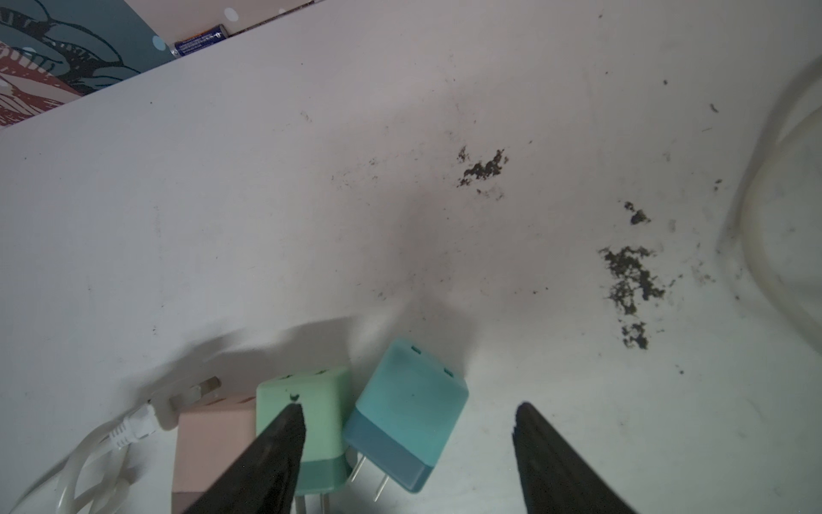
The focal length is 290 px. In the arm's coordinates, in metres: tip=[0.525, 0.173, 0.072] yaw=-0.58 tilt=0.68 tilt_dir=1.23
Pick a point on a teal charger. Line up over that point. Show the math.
Teal charger: at (412, 400)
Spot straight below the gripper: (420, 390)
Gap right in the image: about -0.004 m
Gap up in the image: about -0.004 m
Image right, in the arm's axes = (cos(yaw), sin(yaw)) = (cos(-0.58), sin(-0.58)) = (0.836, -0.548)
Image up, in the arm's axes = (-sin(yaw), cos(yaw)) = (0.548, 0.836)
Move = gap right * image right + gap up * image up = -0.004 * (0.836, -0.548) + (-0.004) * (0.548, 0.836) = (-0.006, -0.001) m
Goal = tip + move = (0.525, 0.173) + (-0.006, -0.001) = (0.519, 0.172) m
Distance to move = sqrt((-0.006)^2 + (-0.001)^2) = 0.006 m
Lined up before moving (within 0.02 m)? 0.006 < 0.02, so yes
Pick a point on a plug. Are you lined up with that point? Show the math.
Plug: at (318, 389)
Spot straight below the gripper: (420, 390)
Gap right in the image: about -0.046 m
Gap up in the image: about 0.000 m
Image right, in the arm's axes = (cos(yaw), sin(yaw)) = (cos(-0.58), sin(-0.58)) = (0.836, -0.548)
Image up, in the arm's axes = (-sin(yaw), cos(yaw)) = (0.548, 0.836)
Move = gap right * image right + gap up * image up = -0.046 * (0.836, -0.548) + 0.000 * (0.548, 0.836) = (-0.038, 0.025) m
Goal = tip + move = (0.525, 0.173) + (-0.038, 0.025) = (0.487, 0.198) m
Distance to move = sqrt((-0.038)^2 + 0.025^2) = 0.045 m
Lined up (within 0.02 m)? 0.045 >= 0.02, so no
